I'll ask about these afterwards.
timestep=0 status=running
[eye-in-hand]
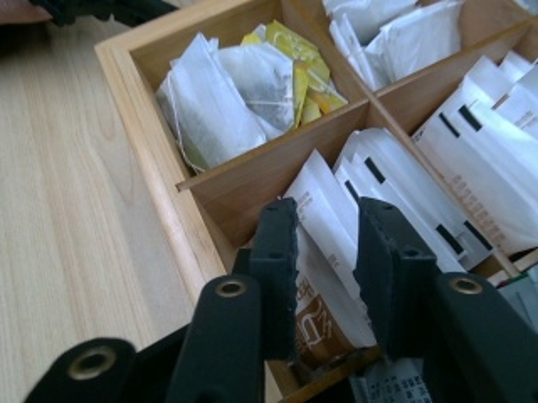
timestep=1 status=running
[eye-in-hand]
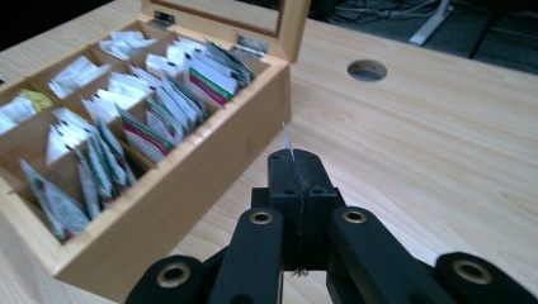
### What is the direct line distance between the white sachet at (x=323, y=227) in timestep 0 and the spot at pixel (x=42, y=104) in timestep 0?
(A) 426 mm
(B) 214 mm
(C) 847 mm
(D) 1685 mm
B

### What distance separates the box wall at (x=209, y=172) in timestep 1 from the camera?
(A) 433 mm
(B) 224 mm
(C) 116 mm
B

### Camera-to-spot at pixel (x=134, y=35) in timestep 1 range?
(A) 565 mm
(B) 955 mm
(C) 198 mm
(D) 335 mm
D

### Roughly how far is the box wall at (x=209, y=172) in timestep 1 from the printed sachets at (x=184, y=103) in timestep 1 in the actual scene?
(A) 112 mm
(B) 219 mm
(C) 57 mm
C

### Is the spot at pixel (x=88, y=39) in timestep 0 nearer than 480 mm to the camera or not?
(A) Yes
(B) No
A

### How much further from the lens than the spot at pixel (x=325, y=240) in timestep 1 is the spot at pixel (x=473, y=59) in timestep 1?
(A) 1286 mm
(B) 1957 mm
A

